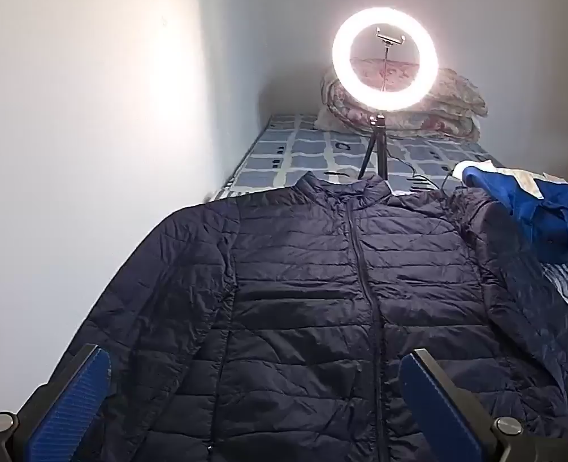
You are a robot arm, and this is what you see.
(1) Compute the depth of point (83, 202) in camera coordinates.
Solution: The camera sees point (83, 202) at a depth of 415 millimetres.
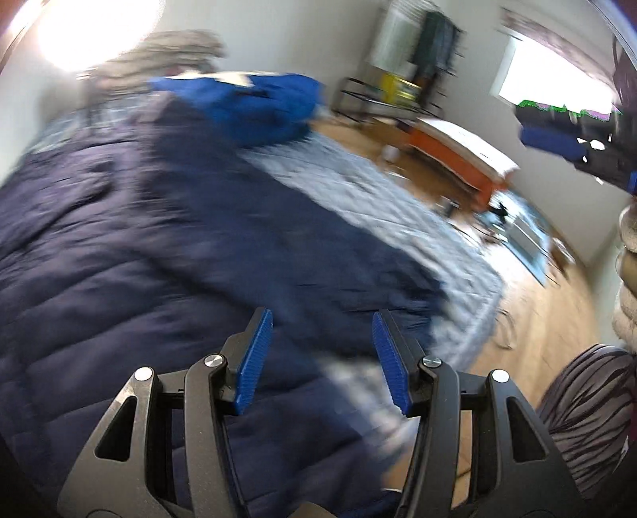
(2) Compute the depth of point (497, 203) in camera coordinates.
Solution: The camera sees point (497, 203) at a depth of 1174 millimetres.
